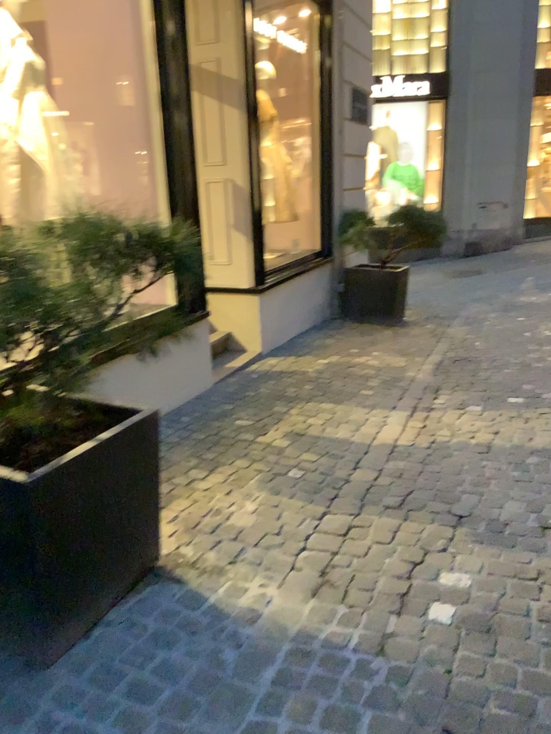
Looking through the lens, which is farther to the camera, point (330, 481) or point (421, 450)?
point (421, 450)

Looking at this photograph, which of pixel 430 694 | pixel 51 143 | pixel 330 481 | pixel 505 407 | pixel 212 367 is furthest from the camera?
pixel 212 367

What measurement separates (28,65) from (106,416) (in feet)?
7.07

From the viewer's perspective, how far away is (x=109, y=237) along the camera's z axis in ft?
6.68

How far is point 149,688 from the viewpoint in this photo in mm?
1692

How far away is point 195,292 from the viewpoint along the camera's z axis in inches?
82.2

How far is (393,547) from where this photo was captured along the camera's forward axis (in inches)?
92.4

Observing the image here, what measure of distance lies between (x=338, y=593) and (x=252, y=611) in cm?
30

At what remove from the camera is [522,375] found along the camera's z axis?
4.48 meters

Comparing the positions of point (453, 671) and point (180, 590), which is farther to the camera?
point (180, 590)

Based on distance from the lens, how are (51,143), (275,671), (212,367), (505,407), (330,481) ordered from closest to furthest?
(275,671) < (330,481) < (51,143) < (505,407) < (212,367)

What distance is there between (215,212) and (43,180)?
187 centimetres

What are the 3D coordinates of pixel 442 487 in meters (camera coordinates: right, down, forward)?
(0.77, 0.59, 2.82)

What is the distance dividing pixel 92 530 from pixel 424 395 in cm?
279

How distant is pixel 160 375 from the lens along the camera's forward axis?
12.3 ft

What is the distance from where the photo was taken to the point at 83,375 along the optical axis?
1.60m

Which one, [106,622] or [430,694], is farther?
[106,622]

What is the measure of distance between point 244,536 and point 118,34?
3.07 meters

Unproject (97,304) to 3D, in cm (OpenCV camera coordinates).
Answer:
(-48, -15, 167)

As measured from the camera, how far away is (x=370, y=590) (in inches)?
82.3

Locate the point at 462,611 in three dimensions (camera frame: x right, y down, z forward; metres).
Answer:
(0.59, 0.80, 1.93)

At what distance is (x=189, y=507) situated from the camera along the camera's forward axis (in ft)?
8.81

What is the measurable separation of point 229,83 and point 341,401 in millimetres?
2631
